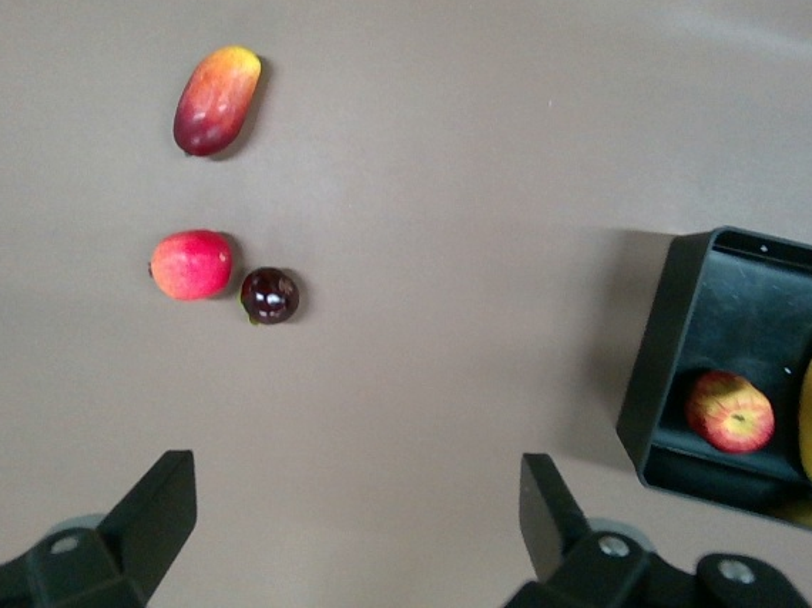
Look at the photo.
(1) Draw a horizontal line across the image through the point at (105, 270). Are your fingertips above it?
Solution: no
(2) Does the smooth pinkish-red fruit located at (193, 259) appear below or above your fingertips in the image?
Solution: above
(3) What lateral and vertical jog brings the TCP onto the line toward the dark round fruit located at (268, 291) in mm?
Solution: 115 millimeters to the left and 9 millimeters up
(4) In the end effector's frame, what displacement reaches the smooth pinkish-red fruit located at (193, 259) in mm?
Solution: 187 millimeters to the left, 41 millimeters up and 385 millimeters forward
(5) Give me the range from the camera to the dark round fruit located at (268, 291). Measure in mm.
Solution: ~558 millimeters
